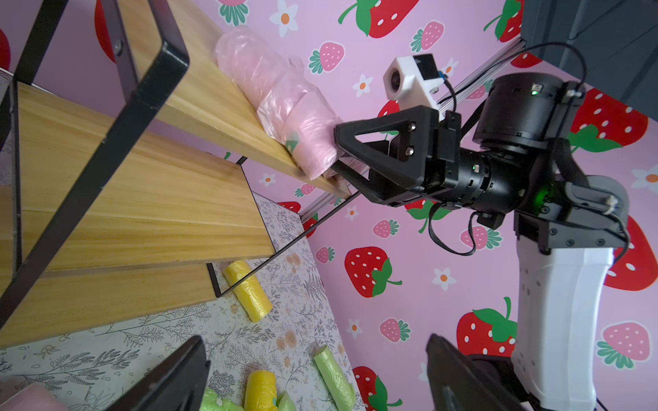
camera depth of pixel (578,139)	58.3 cm
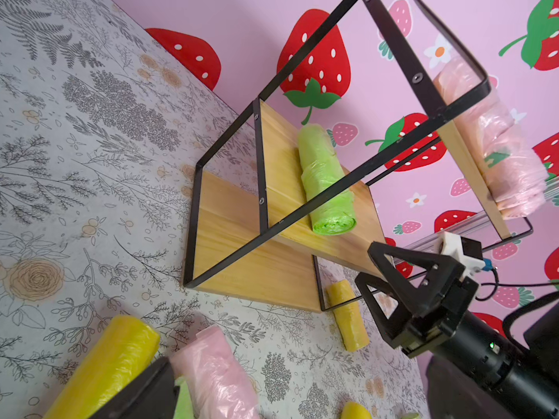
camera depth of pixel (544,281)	61.9 cm
